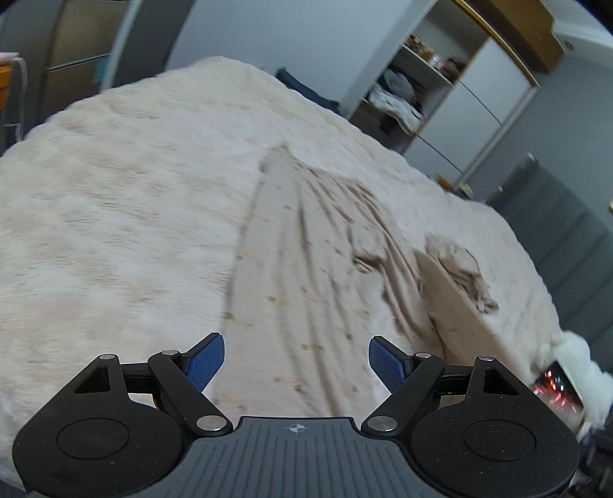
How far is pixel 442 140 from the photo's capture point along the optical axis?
6.535 ft

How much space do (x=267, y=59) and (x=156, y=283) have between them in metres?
2.47

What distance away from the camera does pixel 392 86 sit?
6.172 ft

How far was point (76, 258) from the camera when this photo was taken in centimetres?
21.7

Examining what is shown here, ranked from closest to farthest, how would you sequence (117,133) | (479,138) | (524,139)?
1. (117,133)
2. (524,139)
3. (479,138)

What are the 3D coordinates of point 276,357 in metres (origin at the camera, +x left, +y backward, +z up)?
(0.021, -0.258, -0.079)

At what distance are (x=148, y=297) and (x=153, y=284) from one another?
1.6 centimetres

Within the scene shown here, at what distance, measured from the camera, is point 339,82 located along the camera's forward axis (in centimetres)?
198.0

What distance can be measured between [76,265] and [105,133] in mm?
287

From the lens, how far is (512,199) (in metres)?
1.40

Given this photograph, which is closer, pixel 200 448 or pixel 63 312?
pixel 200 448

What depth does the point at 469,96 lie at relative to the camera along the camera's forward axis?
1.71 metres

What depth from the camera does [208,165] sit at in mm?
426

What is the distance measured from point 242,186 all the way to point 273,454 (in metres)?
0.42

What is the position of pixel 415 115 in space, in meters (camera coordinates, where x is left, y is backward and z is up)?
(-0.954, -1.926, 1.278)

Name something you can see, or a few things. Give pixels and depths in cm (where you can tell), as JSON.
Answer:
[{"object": "wide bed", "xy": [114, 199], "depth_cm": 28.9}, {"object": "garment", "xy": [306, 245]}, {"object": "grey padded headboard", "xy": [566, 245]}]

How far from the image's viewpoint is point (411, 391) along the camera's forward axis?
0.238 ft

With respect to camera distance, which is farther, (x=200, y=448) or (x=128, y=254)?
(x=128, y=254)
